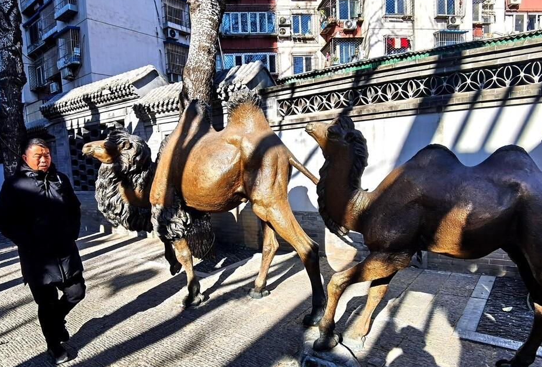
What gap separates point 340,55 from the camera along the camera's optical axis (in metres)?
21.8

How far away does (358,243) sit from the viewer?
5433mm

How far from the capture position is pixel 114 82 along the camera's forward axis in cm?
827

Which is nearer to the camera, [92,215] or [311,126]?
[311,126]

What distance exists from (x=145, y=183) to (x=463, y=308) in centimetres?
383

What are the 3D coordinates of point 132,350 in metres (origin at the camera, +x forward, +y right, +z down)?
(3.00, -1.27, 1.52)

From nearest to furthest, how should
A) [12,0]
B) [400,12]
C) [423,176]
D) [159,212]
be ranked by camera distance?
1. [423,176]
2. [159,212]
3. [12,0]
4. [400,12]

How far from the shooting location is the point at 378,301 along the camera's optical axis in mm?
2944

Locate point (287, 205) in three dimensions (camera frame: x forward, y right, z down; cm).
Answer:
(346, 16, 23)

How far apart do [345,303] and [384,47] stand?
64.8 ft

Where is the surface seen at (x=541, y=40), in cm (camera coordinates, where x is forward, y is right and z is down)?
(411, 319, -169)

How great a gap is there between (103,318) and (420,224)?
3.41 m

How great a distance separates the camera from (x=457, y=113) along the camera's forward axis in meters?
4.72

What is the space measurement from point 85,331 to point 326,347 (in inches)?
97.1

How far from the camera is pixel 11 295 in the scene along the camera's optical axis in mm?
4413

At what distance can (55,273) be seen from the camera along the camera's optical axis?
8.73 ft

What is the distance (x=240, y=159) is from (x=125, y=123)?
5.57 m

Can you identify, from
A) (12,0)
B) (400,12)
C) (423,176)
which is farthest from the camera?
(400,12)

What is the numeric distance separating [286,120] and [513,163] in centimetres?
407

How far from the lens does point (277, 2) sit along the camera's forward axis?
22.8 m

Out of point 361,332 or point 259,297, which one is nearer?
point 361,332

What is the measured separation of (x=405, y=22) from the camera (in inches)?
782

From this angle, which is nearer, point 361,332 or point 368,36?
point 361,332
